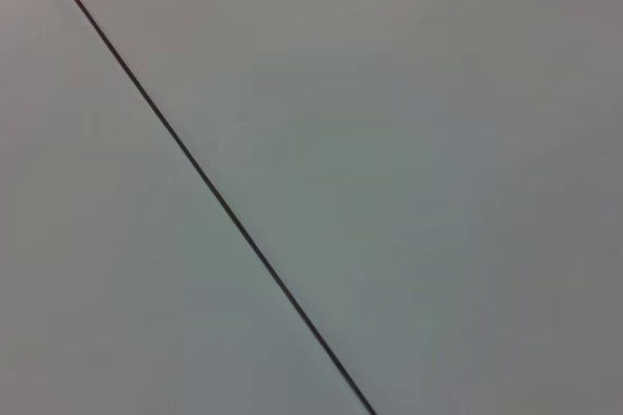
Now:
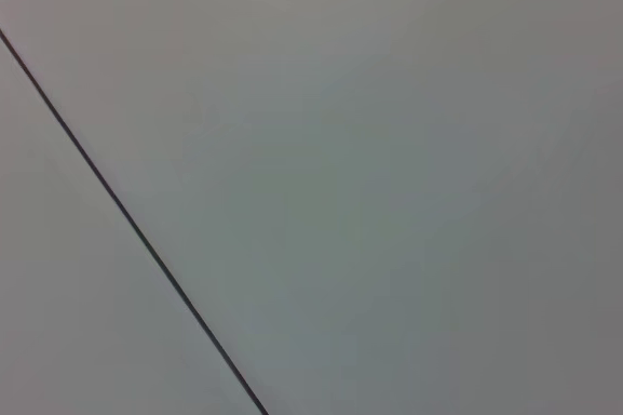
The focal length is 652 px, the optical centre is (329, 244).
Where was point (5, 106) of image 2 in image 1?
[65, 48]
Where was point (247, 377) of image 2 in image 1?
[314, 320]
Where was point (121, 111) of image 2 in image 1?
[180, 50]
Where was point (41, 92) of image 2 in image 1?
[100, 32]
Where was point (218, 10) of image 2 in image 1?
out of view
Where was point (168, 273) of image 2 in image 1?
[232, 216]
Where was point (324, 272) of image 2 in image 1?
[392, 213]
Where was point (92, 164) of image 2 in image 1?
[153, 106]
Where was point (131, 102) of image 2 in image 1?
[190, 39]
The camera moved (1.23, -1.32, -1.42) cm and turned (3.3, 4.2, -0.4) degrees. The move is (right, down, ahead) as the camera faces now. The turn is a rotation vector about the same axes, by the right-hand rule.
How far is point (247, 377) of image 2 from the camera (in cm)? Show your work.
Same point in image 1: (314, 320)
Lens distortion: small
Corrected for the turn = (314, 320) rotated by (-3.3, -4.2, 0.4) degrees = (265, 359)
Shift in x = 265 − 247 = 18 px
Pixels from centre = 265 − 329 = -64 px
Depth = (focal length × move right − pixels from centre × move ahead) / shift = (652 × 1.23 − (-64) × (-1.42)) / 18 = (801.96 − 90.88) / 18 = 711.08 / 18 = 39.5 cm
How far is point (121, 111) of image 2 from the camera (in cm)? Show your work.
Same point in image 1: (180, 50)
Lens distortion: small
Corrected for the turn = (180, 50) rotated by (-3.3, -4.2, 0.4) degrees = (133, 86)
Shift in y = 86 − 111 = -25 px
Pixels from centre = 86 − 244 = -158 px
Depth = (focal length × move down − pixels from centre × move ahead) / shift = (652 × (-1.32) − (-158) × (-1.42)) / (-25) = (-860.64 − 224.36) / (-25) = -1085 / (-25) = 43.4 cm
